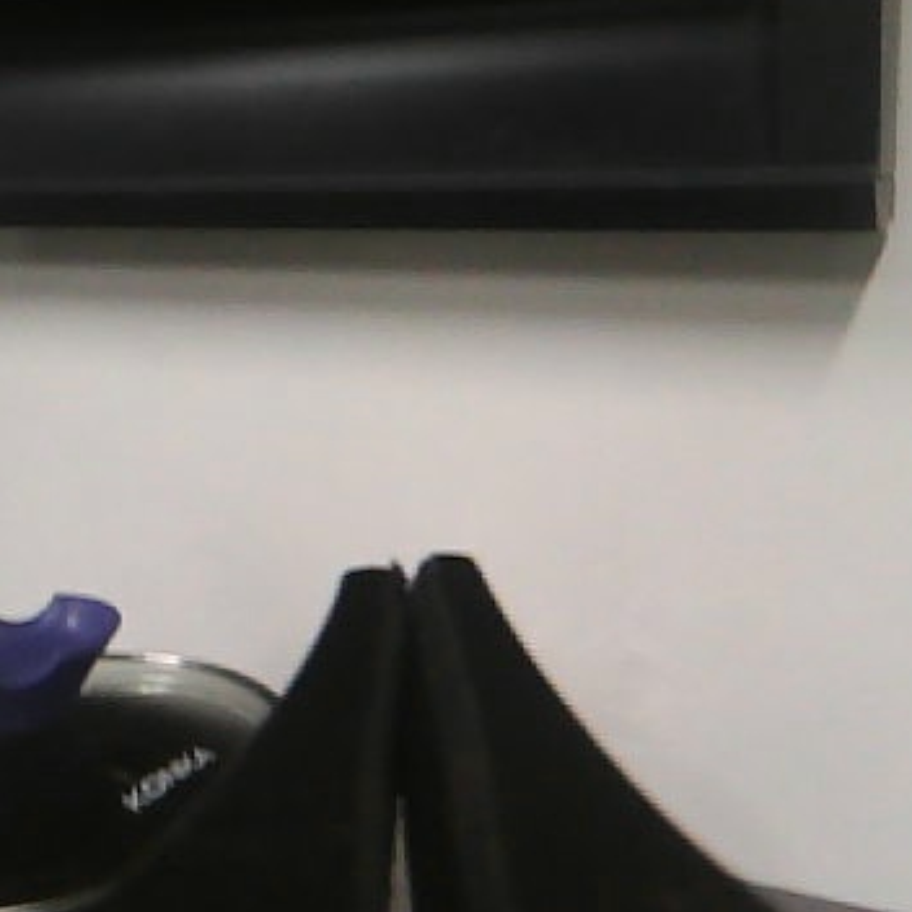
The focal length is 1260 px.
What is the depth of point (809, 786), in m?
0.563
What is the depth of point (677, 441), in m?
0.569
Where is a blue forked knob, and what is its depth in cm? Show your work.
Position in the image: (11, 674)
Edges: (14, 623), (28, 731)
Size in pixels = sqrt((28 - 14)^2 + (731 - 623)^2) = 109 px
Actual size ≈ 3.3 cm
Distance from the camera = focal length * actual size / size in pixels = 1260 * 3.3 / 109 = 38.1 cm
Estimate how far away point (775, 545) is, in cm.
55.6
